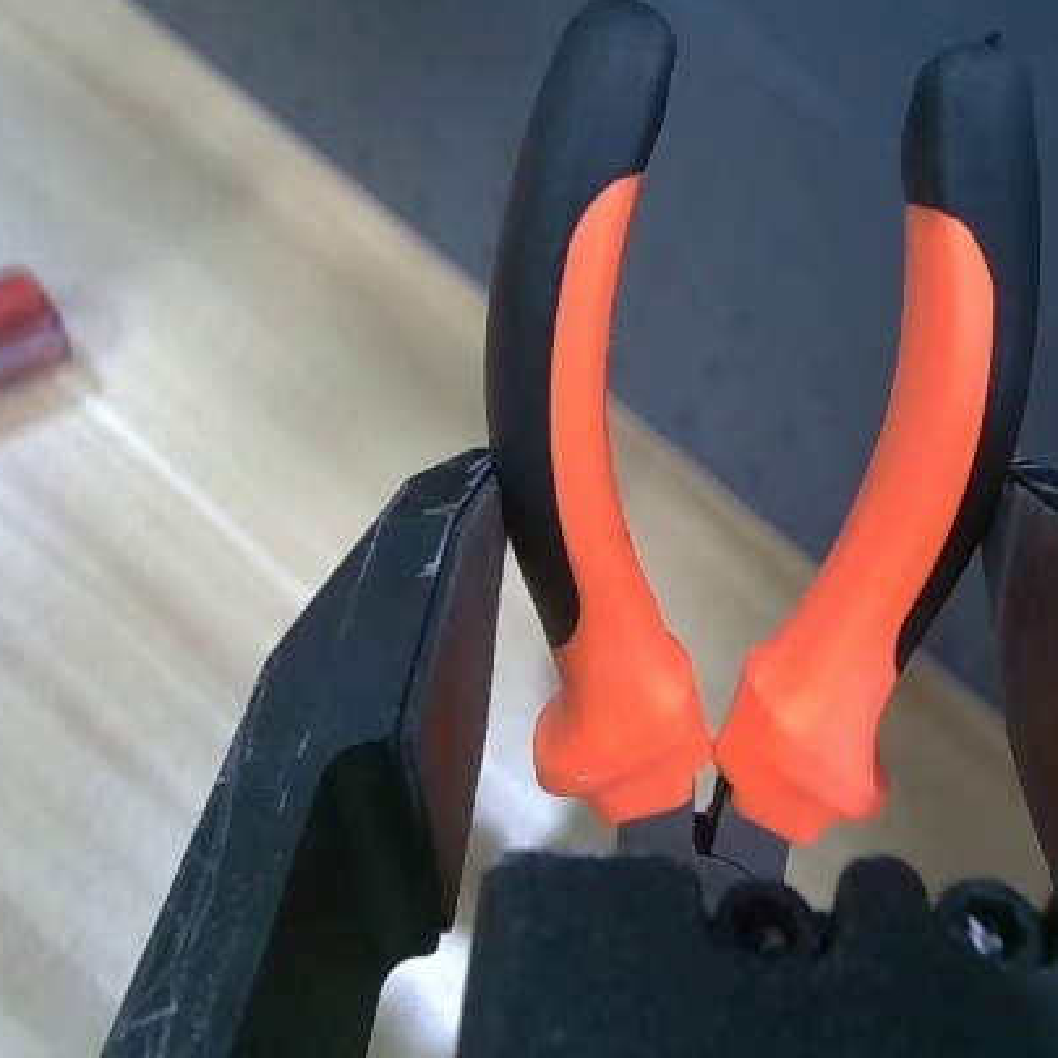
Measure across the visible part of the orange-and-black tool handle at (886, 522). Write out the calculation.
Physical size ≈ 8.6 cm
Edges: (791, 836), (1023, 71)
Size in pixels = sqrt((1023 - 791)^2 + (836 - 71)^2) = 799 px
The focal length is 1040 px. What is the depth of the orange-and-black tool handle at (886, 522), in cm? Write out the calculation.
Distance from the camera = focal length * physical size / size in pixels = 1040 * 8.6 / 799 = 11.2 cm
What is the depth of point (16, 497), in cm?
24.2
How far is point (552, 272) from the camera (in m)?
0.11
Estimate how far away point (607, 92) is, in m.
0.10
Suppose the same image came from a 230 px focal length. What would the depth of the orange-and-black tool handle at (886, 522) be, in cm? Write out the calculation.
Distance from the camera = focal length * physical size / size in pixels = 230 * 8.6 / 799 = 2.5 cm
